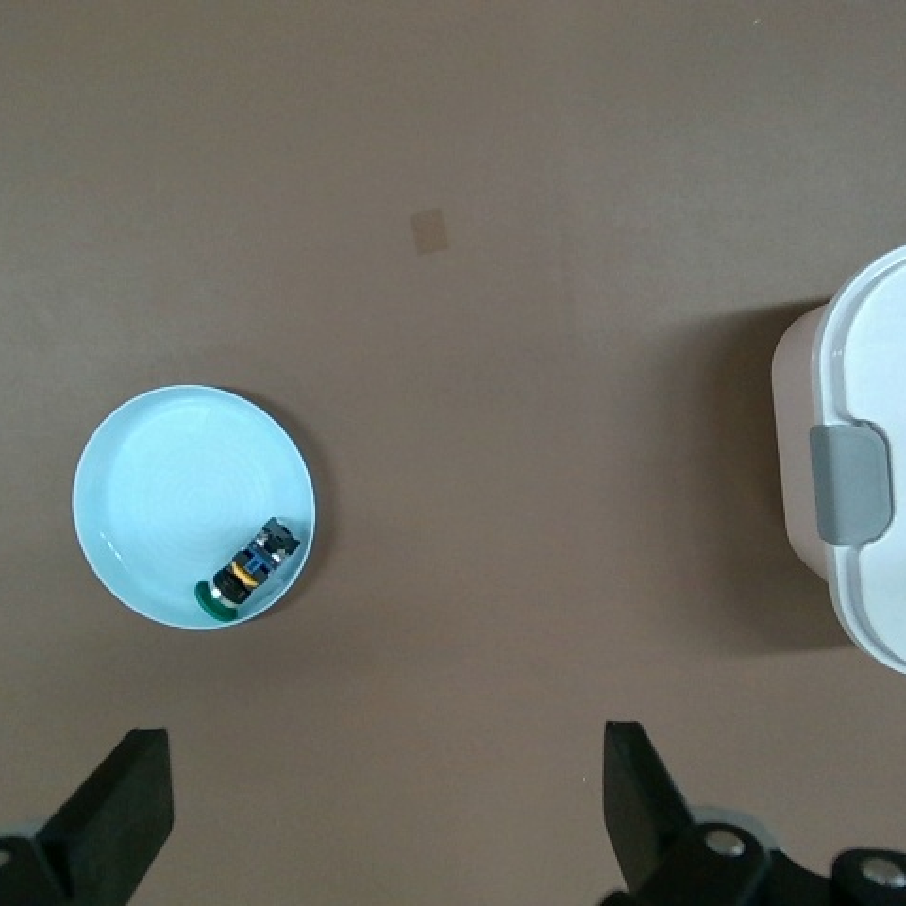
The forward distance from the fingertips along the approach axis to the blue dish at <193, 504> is 39.4 cm.
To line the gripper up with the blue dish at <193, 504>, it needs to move 17.7 cm left.
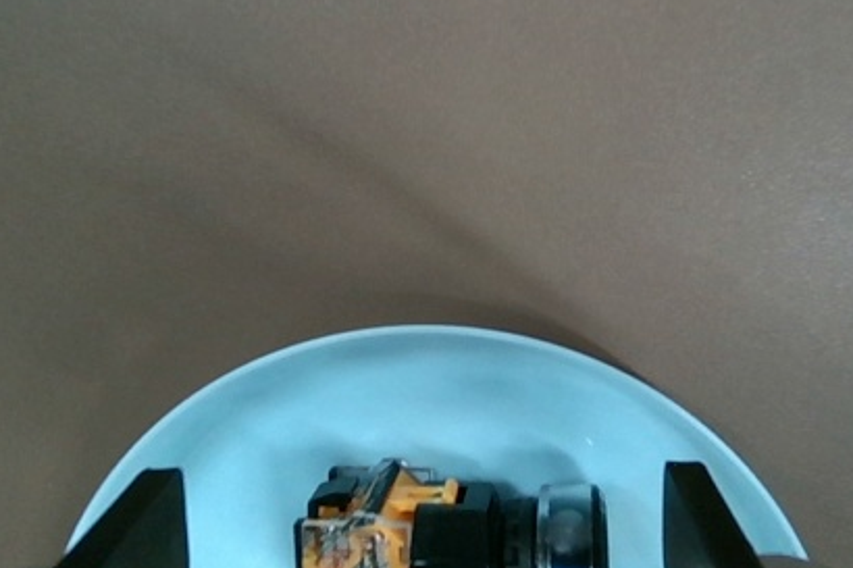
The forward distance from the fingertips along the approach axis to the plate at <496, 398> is 2.8 cm.
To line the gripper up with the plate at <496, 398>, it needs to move 1.4 cm right.
